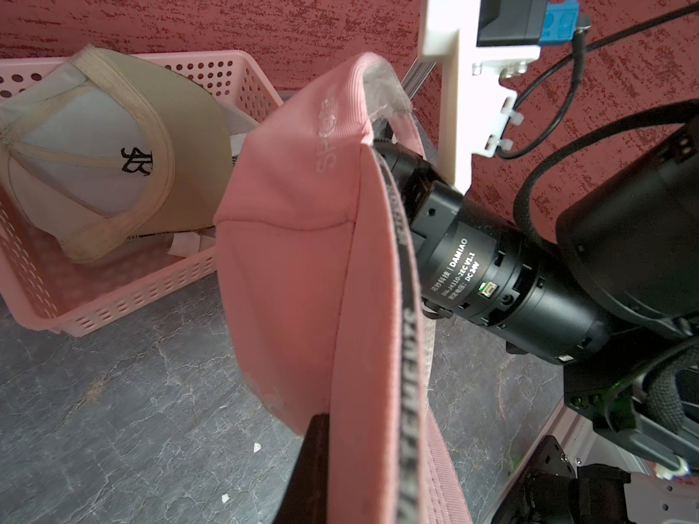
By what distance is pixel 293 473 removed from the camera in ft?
0.23

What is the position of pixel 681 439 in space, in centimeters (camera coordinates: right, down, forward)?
(15.6, 7.8, 14.6)

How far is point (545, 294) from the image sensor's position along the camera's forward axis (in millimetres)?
144

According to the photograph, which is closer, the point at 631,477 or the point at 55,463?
the point at 55,463

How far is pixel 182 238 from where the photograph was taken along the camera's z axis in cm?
33.3

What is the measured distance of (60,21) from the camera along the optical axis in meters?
0.33

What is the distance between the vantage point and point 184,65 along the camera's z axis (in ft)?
1.25

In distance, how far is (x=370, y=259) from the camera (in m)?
0.08

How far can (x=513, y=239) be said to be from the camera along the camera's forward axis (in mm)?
147

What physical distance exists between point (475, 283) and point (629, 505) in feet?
1.26

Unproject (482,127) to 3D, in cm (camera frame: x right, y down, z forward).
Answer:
(6.1, -5.9, 13.9)

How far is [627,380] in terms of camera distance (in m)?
0.14

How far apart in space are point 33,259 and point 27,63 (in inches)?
7.28

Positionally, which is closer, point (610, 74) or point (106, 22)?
point (106, 22)

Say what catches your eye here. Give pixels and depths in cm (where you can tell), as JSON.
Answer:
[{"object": "basket", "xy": [57, 291], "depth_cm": 28.6}, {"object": "tabletop", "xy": [79, 409], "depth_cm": 26.6}, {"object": "beige cap", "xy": [103, 153], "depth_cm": 34.2}, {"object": "pink baseball cap", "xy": [293, 280]}]

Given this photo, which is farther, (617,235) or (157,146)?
(157,146)

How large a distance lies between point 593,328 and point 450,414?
363 mm

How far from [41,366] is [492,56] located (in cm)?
41.0
